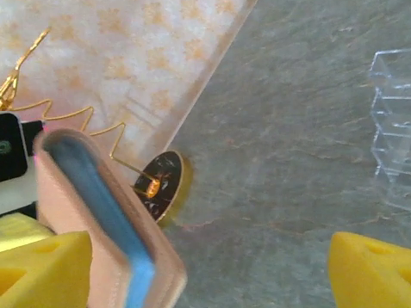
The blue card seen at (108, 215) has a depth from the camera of 4.5 inches.
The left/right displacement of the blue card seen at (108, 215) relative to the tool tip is 1.4 inches left.
